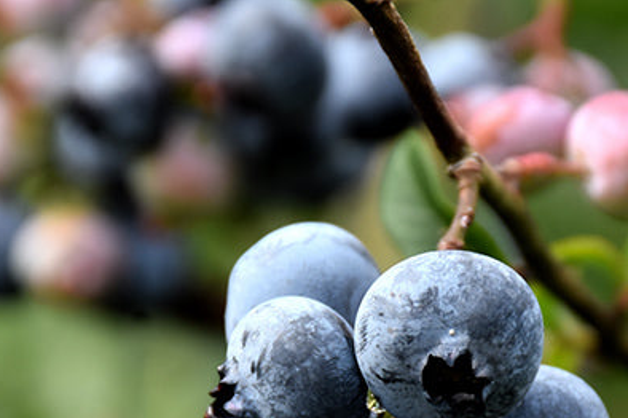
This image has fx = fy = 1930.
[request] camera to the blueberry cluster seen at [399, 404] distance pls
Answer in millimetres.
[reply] 146mm
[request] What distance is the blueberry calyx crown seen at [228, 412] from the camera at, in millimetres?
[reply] 148mm
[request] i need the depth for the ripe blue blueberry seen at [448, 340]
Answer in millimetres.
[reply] 142mm
